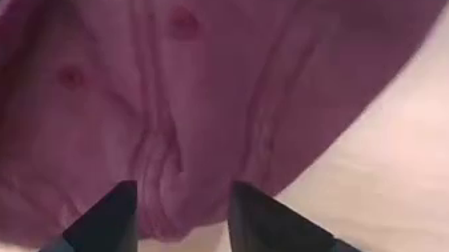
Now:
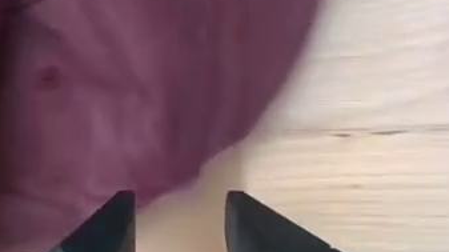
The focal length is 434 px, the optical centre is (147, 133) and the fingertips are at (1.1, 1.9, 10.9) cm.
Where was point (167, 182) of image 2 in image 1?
[158, 231]
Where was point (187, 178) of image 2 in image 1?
[175, 233]
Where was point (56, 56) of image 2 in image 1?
[83, 55]
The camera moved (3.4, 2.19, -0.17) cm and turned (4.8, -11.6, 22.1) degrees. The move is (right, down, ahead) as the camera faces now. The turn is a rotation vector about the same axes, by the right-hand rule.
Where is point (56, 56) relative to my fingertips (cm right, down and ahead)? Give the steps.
Same point in image 1: (83, 55)
Lens distortion: small
With the camera's turn undone = (83, 55) rotated by (-4.8, 11.6, -22.1) degrees = (152, 105)
Shift in x = 152 - 56 = 96 px
Pixels from centre = 152 - 147 = 5 px
Depth = (focal length * move right - pixels from centre * move ahead) / shift = (434 * 3.4 - 5 * (-0.17)) / 96 = (1475.6 - (-0.85)) / 96 = 1476.45 / 96 = 15.4 cm
Right of the camera = (x - centre x) * depth / focal length = (56 - 147) * 15.4 / 434 = -3.2 cm
Down from the camera = (y - centre y) * depth / focal length = (56 - 133) * 15.4 / 434 = -2.7 cm
Offset = (right, down, depth) - fingertips = (-3.2, -2.7, 15.4) - (1.1, 1.9, 10.9) = (-4.3, -4.6, 4.5) cm
Is that point where the fingertips would close? no
